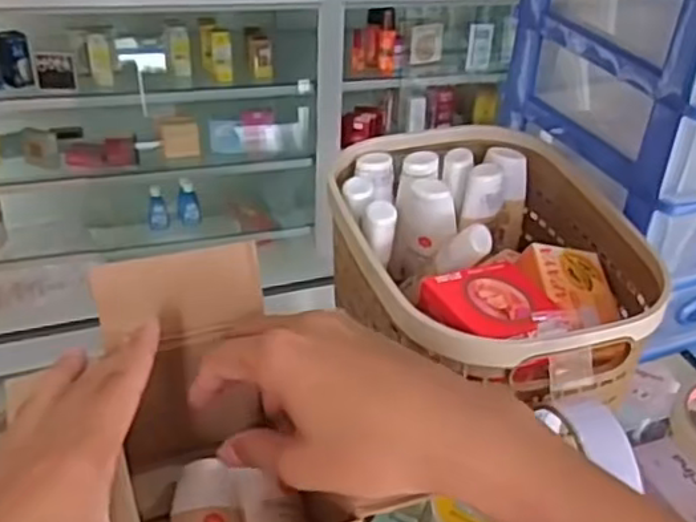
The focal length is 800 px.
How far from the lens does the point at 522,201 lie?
1.780 ft

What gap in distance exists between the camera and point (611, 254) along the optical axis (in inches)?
18.43

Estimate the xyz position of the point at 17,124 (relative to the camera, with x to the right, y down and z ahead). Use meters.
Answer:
(-0.663, -0.274, 1.721)

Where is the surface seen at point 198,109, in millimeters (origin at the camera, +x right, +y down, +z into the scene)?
(-321, -331, 1828)

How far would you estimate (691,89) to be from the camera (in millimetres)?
407

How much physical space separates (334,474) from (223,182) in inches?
74.56

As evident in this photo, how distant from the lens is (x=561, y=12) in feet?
1.640

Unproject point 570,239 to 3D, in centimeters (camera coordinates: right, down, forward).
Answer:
(14.7, -1.3, 50.9)

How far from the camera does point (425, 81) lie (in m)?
1.941

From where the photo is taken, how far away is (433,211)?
50.2 centimetres

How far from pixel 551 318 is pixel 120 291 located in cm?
20.9

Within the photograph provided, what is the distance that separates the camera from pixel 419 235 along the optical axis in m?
0.518

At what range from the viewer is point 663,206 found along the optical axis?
44.2 centimetres

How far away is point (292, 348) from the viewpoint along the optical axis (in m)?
0.310

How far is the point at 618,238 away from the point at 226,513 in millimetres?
268
